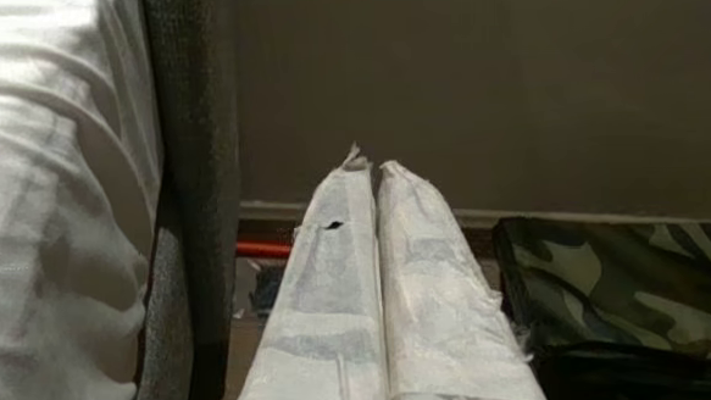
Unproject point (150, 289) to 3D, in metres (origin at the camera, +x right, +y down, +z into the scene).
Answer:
(-0.153, 0.067, 0.575)

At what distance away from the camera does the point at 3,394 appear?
0.896 ft

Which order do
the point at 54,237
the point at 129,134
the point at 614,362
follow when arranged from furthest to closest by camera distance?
the point at 614,362 → the point at 129,134 → the point at 54,237

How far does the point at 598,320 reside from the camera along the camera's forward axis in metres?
0.785

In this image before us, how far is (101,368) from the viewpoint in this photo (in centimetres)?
42.1

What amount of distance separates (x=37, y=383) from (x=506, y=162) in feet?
2.470

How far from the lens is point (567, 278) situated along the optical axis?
82.7 cm

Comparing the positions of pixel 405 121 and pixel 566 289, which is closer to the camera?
pixel 566 289

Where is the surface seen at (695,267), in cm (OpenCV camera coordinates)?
(35.9, 7.3, 86.0)

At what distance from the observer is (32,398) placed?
0.979ft

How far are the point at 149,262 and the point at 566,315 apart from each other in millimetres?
426

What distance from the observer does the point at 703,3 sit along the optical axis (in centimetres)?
84.0

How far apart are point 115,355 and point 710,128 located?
2.513 ft

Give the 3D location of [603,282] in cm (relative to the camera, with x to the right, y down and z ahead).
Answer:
(25.3, 8.6, 82.9)

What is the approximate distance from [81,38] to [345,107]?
0.531 metres

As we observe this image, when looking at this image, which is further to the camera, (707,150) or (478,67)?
(707,150)

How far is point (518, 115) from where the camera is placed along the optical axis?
3.058 feet

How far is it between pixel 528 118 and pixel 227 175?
402 mm

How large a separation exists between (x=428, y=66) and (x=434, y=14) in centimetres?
6.3

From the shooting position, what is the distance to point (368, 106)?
0.918m

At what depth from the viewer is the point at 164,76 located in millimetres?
559

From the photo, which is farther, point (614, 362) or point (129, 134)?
point (614, 362)

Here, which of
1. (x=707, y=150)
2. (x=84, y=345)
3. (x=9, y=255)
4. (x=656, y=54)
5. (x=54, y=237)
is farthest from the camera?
(x=707, y=150)
